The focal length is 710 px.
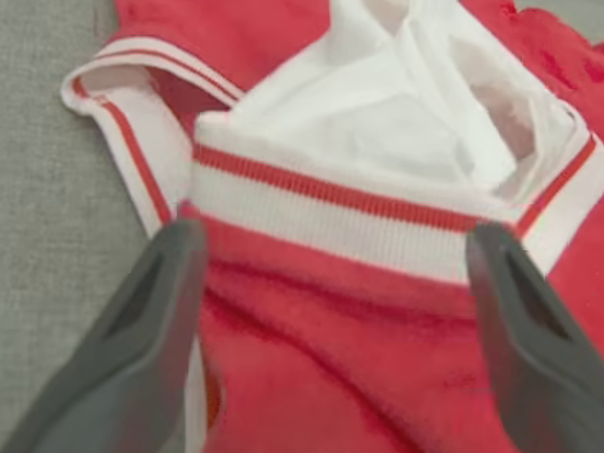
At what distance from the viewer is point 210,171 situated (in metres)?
0.148

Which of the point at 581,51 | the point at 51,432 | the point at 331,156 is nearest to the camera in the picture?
the point at 51,432

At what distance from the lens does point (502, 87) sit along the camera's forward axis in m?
0.186

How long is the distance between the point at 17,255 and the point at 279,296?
0.063m

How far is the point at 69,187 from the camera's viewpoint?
0.602 feet

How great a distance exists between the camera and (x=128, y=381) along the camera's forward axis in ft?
0.258

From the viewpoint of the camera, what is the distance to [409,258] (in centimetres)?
15.0

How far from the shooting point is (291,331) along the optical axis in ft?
0.485

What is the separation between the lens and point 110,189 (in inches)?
7.36

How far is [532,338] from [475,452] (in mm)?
74

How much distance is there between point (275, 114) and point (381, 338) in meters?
0.054

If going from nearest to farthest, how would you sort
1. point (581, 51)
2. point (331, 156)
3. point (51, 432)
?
point (51, 432)
point (331, 156)
point (581, 51)

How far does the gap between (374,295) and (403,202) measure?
0.021 metres

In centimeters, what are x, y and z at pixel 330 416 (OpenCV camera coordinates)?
(0.6, 3.8, 14.3)

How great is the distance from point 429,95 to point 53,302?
3.89 inches

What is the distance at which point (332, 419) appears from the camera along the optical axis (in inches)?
5.62

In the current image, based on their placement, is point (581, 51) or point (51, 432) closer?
point (51, 432)

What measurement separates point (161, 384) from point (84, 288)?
88 mm

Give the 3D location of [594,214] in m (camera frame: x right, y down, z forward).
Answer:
(0.085, -0.003, 0.199)

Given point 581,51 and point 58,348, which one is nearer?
point 58,348

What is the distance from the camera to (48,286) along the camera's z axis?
0.165 metres

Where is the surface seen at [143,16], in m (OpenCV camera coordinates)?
(-0.051, -0.067, 0.226)
